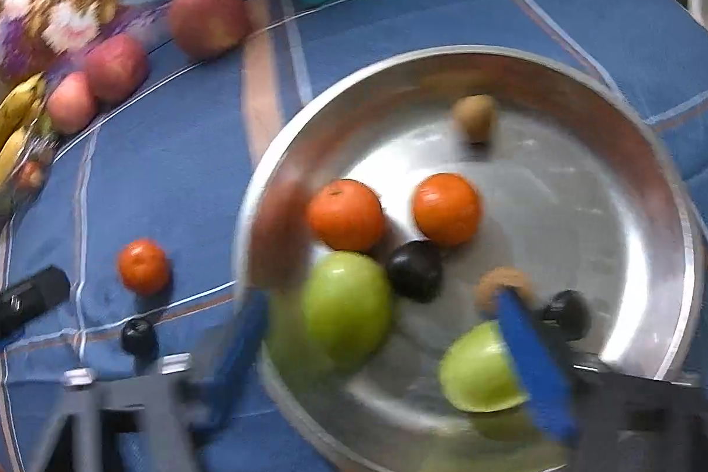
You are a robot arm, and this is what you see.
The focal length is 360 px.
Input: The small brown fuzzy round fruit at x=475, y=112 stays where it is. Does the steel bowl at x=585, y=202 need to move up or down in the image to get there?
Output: up
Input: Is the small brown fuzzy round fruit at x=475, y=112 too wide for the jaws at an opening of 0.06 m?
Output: No.
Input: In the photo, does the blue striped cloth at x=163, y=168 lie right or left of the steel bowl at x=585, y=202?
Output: left
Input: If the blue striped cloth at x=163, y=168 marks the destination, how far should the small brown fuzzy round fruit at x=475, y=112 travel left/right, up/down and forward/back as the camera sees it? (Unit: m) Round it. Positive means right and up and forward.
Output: [-0.23, -0.03, 0.05]
